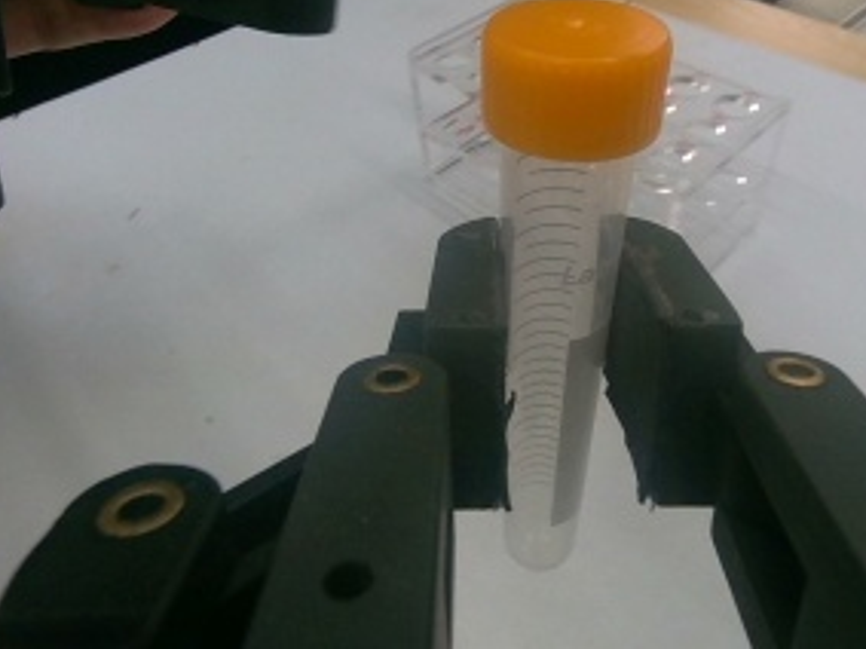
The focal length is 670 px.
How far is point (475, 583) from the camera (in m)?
0.22
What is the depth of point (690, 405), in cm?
7.7
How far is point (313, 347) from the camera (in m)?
0.29
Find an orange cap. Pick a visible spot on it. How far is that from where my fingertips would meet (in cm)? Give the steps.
Where the fingertips would meet: pixel (560, 320), depth ≈ 11.2 cm
Orange cap: pixel (573, 50), depth ≈ 6.0 cm
Ahead = object depth - fingertip depth = 6.0 - 11.2 = -5.2 cm
Right of the fingertips ≈ -0.3 cm
Down from the fingertips ≈ -2.7 cm
Straight-line distance = √(ahead² + right² + down²) = √((-5.2)² + (-0.3)² + (-2.7)²) = 5.9 cm
